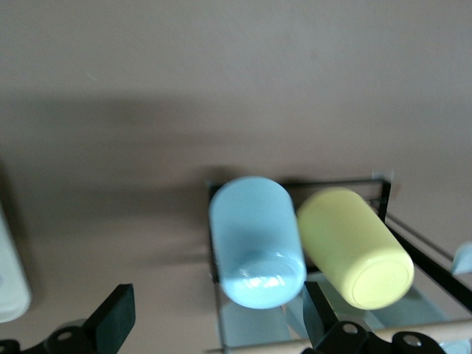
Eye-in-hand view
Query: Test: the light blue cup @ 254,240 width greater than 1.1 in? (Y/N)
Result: Y.
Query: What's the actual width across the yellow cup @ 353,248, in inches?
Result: Around 2.5 in.
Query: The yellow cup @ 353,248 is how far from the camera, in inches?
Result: Around 8.4 in.
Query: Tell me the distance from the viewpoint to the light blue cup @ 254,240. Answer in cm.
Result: Around 20.2 cm.
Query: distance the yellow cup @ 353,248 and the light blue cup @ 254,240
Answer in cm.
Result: Around 7.7 cm.
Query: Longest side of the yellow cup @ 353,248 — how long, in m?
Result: Around 0.106 m.
